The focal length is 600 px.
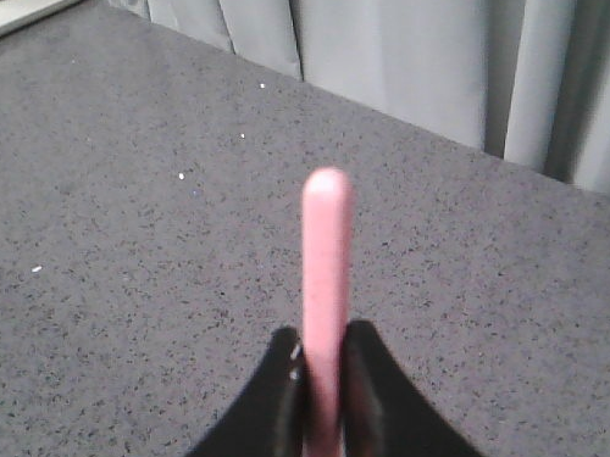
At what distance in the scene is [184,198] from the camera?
0.481 m

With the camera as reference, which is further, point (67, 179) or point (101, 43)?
point (101, 43)

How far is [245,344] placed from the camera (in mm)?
381

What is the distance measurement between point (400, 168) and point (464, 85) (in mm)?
82

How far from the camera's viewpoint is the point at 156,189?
49.1 cm

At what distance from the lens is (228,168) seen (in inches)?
19.83

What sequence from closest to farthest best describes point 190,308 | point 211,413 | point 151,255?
point 211,413
point 190,308
point 151,255

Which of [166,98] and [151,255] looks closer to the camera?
[151,255]

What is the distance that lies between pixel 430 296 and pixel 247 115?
258mm

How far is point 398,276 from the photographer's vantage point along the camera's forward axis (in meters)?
0.411

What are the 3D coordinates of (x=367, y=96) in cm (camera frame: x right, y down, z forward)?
(5.8, -12.1, 54.7)

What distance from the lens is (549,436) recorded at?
32.6 cm

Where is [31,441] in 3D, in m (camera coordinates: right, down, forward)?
(-0.152, 0.118, 0.346)

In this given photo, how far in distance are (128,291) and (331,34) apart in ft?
0.950

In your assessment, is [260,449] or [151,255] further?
[151,255]

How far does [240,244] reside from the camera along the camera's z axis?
1.446 feet

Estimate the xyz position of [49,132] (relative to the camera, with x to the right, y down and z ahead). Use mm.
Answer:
(-234, -89, 558)

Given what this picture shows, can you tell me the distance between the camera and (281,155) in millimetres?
511

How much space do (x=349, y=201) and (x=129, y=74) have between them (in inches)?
22.85

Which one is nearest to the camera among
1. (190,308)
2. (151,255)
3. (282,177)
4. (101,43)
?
(190,308)

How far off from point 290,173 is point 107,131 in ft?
0.605

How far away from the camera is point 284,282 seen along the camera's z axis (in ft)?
1.355

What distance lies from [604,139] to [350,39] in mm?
224
